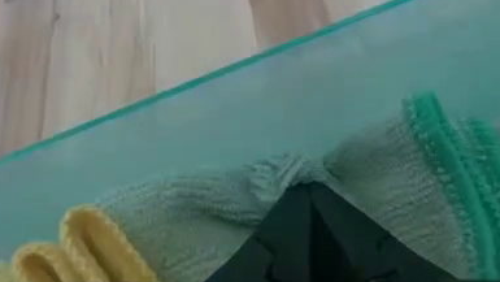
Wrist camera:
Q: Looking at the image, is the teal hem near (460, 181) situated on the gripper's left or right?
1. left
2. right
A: 2
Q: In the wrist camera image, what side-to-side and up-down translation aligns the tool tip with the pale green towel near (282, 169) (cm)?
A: Left by 0.5 centimeters and up by 0.6 centimeters
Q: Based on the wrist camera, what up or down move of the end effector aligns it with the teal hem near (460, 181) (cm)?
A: Up by 0.7 centimeters
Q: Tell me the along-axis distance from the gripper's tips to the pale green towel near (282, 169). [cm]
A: 0.6 centimeters
